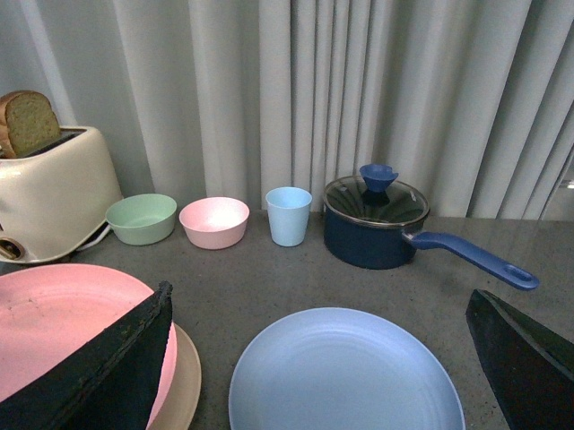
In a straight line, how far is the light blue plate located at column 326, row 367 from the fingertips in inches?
about 12.8 inches

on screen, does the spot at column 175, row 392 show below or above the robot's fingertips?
below

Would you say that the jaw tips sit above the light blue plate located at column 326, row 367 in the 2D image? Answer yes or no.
yes

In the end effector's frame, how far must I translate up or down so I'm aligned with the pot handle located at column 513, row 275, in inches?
down 7.5 inches

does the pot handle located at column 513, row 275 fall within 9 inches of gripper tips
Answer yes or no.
no

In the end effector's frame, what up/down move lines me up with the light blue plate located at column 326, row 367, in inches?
down 10.5 inches

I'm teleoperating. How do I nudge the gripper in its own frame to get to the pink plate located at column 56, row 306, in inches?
left 10.9 inches; down 8.8 inches; forward 9.0 inches

